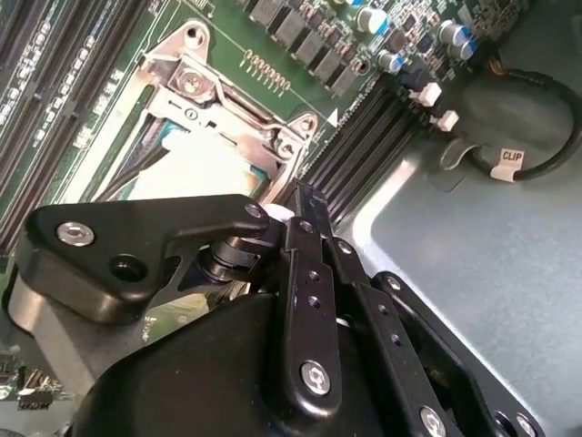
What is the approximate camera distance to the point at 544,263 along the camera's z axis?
0.136 meters

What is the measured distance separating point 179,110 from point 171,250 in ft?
0.187

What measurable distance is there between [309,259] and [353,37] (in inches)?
3.60

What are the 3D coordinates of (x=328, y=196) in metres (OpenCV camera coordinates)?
(0.019, -0.011, 0.179)

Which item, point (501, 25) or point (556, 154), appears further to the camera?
point (501, 25)

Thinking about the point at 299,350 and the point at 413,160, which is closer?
the point at 299,350

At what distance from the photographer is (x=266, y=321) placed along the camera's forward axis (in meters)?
0.079

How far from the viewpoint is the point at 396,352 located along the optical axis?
78 mm

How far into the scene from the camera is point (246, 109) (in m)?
0.134

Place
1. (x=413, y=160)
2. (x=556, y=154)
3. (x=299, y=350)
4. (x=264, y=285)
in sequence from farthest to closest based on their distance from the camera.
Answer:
(x=413, y=160) → (x=556, y=154) → (x=264, y=285) → (x=299, y=350)

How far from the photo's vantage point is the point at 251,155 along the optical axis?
142 millimetres

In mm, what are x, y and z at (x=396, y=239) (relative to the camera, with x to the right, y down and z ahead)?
(54, 11, 184)

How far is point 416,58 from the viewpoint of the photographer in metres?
0.151

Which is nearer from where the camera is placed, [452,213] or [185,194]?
[185,194]

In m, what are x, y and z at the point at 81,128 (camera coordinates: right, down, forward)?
(-0.069, -0.029, 0.117)

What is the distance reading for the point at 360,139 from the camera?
16.3 centimetres

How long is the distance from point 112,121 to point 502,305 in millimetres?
160

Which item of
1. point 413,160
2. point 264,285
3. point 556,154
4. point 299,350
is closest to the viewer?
point 299,350

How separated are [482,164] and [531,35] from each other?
63 mm

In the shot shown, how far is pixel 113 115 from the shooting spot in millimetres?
119

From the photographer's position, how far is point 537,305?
0.133 meters

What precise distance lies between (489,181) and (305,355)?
134mm

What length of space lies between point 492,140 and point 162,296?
153 millimetres
